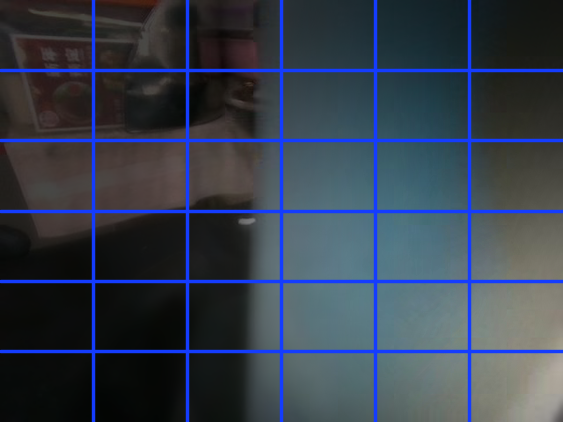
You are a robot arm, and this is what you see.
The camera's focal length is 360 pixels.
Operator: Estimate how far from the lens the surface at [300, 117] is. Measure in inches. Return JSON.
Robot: {"result_in": 2.2}
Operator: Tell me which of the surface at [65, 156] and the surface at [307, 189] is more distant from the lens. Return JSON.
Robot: {"result": "surface at [65, 156]"}
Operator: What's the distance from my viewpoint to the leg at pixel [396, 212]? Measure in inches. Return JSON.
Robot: {"result_in": 2.2}
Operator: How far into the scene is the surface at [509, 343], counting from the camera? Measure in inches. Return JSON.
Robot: {"result_in": 2.5}
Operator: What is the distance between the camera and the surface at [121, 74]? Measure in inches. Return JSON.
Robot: {"result_in": 24.8}
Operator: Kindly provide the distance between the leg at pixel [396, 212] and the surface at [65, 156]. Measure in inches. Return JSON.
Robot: {"result_in": 28.6}
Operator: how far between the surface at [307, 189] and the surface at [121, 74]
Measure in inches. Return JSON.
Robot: {"result_in": 26.9}
